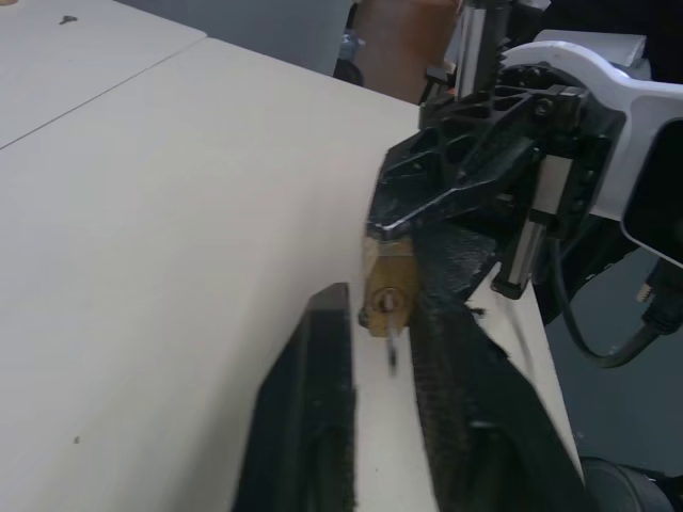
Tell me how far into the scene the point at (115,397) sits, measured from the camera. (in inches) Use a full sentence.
The point at (115,397) appears at a camera distance of 6.9 in.
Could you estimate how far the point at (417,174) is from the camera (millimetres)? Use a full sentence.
The range from the camera to the point at (417,174) is 107 mm.
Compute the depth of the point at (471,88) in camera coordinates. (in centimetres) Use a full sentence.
In this image, the depth of the point at (471,88) is roughly 12.7 cm.
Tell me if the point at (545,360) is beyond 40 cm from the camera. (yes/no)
no
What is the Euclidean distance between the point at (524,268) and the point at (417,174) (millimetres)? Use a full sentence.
Measured point to point, the point at (524,268) and the point at (417,174) are 71 mm apart.
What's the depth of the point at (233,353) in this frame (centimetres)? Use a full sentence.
The distance between the lens and the point at (233,353) is 20.7 cm.
